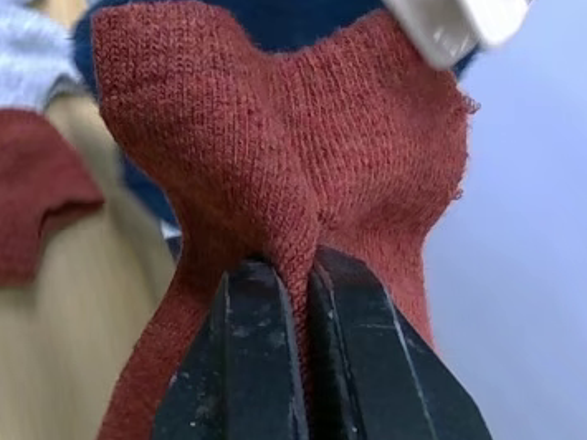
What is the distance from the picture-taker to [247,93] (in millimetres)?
101

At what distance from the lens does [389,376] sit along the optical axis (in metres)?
0.07

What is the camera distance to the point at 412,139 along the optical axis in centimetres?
12.8

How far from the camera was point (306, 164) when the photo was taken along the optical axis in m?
0.11

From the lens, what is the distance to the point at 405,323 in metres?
0.08

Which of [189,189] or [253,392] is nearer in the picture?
[253,392]

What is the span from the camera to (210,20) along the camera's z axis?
0.10 metres

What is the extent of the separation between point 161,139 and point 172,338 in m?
0.03

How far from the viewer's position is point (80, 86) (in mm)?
332

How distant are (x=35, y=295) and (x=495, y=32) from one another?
0.691ft

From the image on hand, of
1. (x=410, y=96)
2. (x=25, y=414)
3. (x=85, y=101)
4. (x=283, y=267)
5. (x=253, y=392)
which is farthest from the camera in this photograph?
(x=85, y=101)

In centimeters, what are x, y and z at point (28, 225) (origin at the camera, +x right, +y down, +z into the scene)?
(-11.6, 0.3, 27.3)

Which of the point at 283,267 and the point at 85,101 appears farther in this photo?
the point at 85,101

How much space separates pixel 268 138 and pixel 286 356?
0.136ft

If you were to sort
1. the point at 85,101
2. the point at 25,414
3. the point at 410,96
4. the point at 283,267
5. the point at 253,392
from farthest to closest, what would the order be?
the point at 85,101 > the point at 25,414 > the point at 410,96 > the point at 283,267 > the point at 253,392

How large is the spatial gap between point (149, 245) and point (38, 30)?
13.4cm

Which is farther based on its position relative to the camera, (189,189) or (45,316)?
(45,316)

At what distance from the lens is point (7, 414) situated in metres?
0.23

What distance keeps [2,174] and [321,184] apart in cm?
21.6

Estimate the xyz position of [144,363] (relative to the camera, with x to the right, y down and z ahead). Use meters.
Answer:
(-0.025, 0.024, 0.107)

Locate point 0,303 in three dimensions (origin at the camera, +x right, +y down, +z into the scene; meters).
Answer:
(-0.118, 0.034, 0.250)

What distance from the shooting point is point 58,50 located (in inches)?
13.12

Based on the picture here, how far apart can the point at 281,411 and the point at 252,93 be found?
5.5 centimetres
